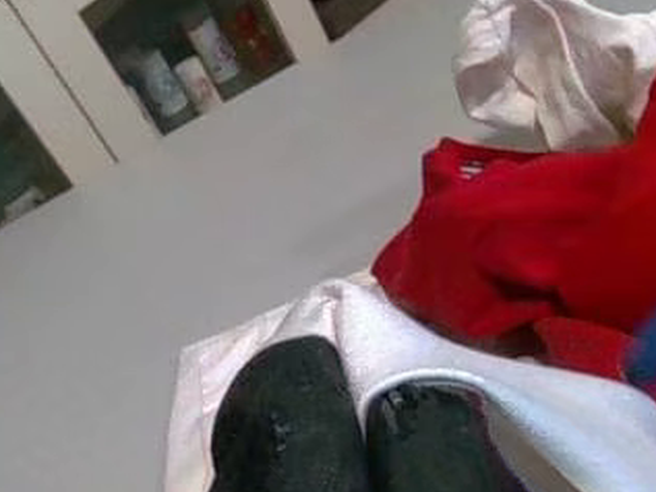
How far back is the point at [203, 335] relative to the point at [379, 369], as seen by the camera? Use cm. Just the number.
Answer:
39
How far is the point at [481, 38] to the point at [462, 166]? Use cm. Just the number.
Answer:
6
What's the camera-distance offset of the point at [481, 38] beyond the point at [518, 490]? Use cm. Just the number.
Answer:
34
Straight-line distance, the point at [276, 32] to the point at [379, 369]? Use cm. Just the number.
Answer:
118
